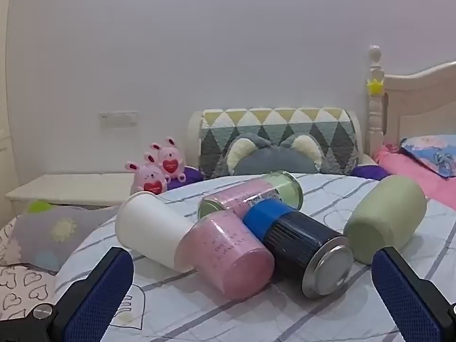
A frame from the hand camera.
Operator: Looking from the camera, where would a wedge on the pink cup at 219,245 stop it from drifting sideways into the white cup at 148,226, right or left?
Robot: Left
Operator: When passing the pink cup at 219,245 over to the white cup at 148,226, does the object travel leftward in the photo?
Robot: Yes
